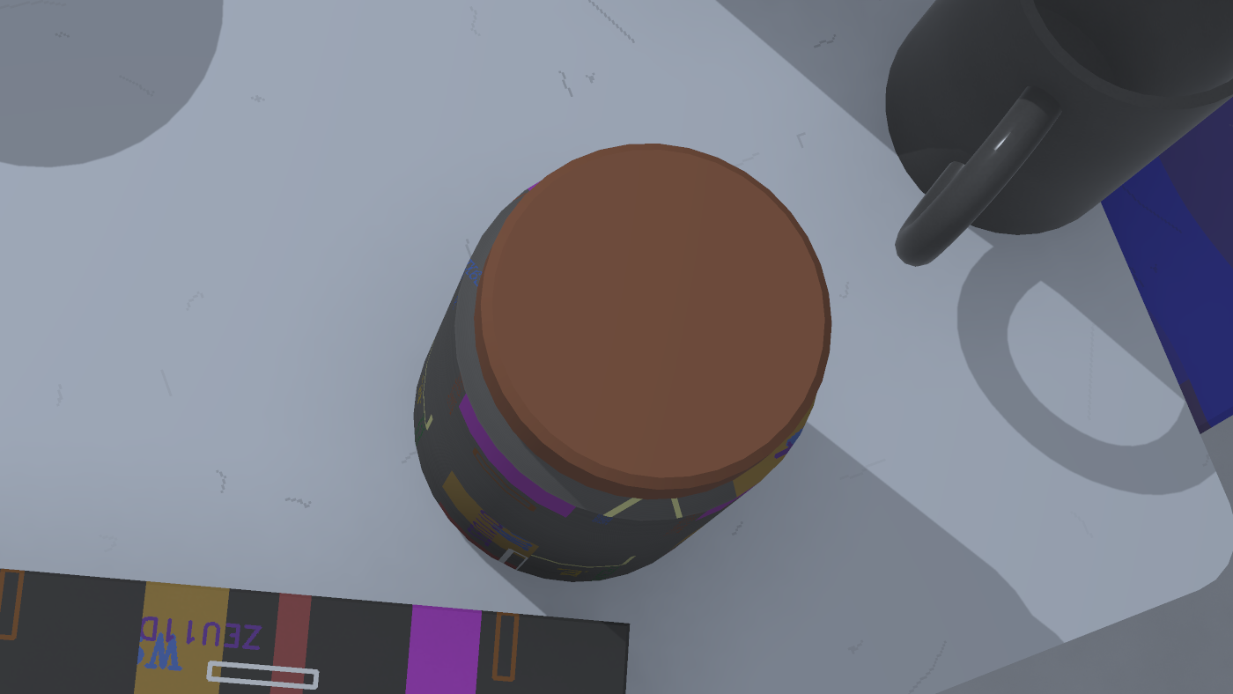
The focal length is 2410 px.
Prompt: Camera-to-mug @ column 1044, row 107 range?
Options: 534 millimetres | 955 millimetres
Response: 534 millimetres

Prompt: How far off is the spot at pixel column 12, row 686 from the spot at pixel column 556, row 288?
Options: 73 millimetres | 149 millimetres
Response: 149 millimetres

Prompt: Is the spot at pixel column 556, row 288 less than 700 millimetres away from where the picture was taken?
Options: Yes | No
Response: Yes

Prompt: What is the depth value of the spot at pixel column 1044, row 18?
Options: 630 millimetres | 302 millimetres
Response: 630 millimetres

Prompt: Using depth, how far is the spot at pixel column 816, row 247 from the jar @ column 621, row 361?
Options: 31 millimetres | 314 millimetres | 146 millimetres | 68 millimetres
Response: 146 millimetres

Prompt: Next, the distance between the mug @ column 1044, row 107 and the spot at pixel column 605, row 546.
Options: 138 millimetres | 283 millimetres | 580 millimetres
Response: 138 millimetres

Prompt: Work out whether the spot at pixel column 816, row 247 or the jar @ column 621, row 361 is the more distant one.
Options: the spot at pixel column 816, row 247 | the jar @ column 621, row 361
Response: the spot at pixel column 816, row 247

